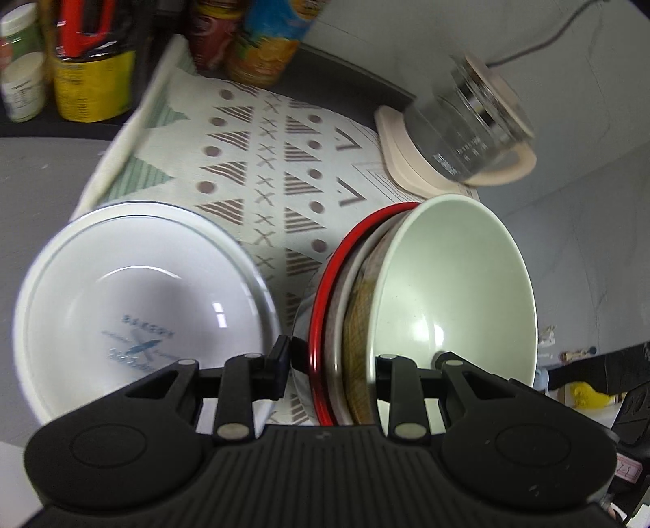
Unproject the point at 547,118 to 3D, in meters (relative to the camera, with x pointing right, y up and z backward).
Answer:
(0.504, 0.338, -0.467)

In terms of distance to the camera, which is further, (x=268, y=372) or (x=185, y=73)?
(x=185, y=73)

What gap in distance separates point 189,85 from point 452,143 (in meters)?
0.33

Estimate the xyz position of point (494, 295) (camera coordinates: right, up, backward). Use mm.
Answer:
(116, -16, -180)

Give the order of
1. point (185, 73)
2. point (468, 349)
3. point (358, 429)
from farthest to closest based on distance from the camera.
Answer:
point (185, 73) > point (468, 349) > point (358, 429)

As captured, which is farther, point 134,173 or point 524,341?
point 134,173

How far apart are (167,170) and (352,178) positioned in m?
0.21

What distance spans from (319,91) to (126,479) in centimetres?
45.0

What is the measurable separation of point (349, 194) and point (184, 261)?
21.0 centimetres

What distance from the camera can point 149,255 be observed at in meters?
0.20

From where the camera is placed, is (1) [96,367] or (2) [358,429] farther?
(1) [96,367]

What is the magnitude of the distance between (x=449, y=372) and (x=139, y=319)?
20.6 cm

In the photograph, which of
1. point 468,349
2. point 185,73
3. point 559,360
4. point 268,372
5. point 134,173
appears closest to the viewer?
point 268,372

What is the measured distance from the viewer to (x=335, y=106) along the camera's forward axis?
384 millimetres

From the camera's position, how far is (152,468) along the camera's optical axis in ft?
0.14

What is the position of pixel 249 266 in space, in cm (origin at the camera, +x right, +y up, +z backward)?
(-5.2, 0.3, -21.6)

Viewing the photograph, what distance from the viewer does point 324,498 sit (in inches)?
1.63

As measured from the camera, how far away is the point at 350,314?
117mm

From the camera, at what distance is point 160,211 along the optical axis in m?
0.20

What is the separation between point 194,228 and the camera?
20.6cm

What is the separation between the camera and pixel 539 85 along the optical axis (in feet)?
1.26

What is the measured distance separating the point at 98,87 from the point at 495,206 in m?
1.07

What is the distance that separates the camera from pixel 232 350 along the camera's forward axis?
0.687ft
